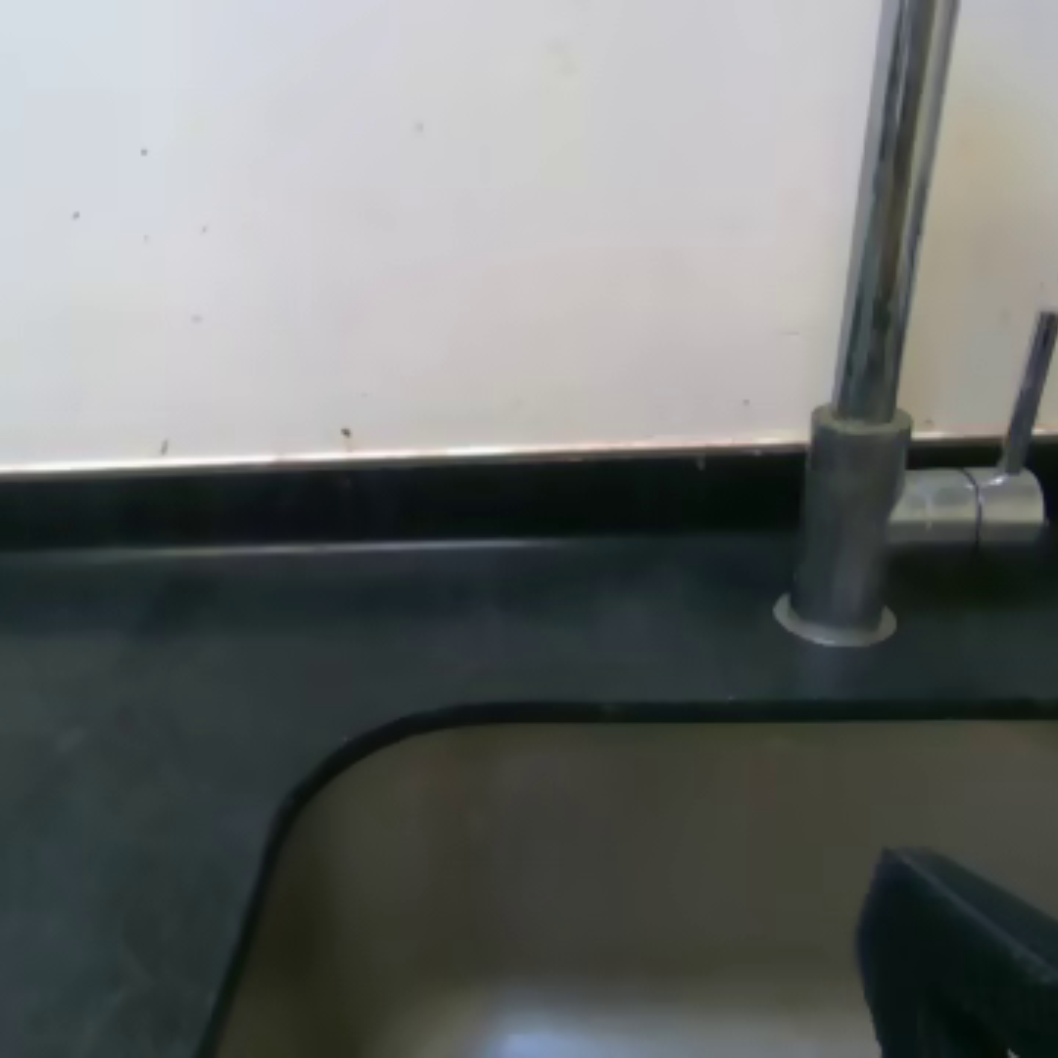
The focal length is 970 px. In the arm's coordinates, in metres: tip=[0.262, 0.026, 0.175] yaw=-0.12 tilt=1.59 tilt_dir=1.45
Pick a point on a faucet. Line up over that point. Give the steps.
Faucet: pixel (883, 324)
Where the gripper would land: below the picture
Offset right in the picture: about 0.170 m
Offset up in the picture: about 0.276 m
Picture right, in the arm's axes = (cos(yaw), sin(yaw)) = (cos(-0.12), sin(-0.12)) = (0.993, -0.120)
Picture up, in the arm's axes = (-sin(yaw), cos(yaw)) = (0.120, 0.993)
Move = offset right * picture right + offset up * picture up = 0.170 * (0.993, -0.120) + 0.276 * (0.120, 0.993) = (0.202, 0.254) m
Goal = tip + move = (0.262, 0.026) + (0.202, 0.254) = (0.464, 0.280) m
Length of the move = sqrt(0.202^2 + 0.254^2) = 0.325 m
Already lined up (within 0.02 m)? 0.325 >= 0.02, so no
